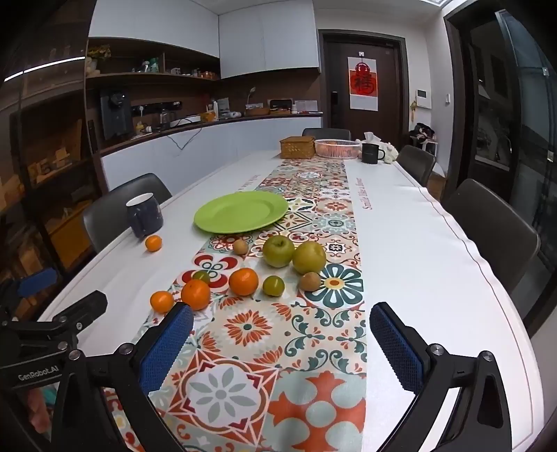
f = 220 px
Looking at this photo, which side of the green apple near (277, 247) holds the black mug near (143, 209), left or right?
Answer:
left
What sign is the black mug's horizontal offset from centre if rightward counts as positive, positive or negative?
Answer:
negative
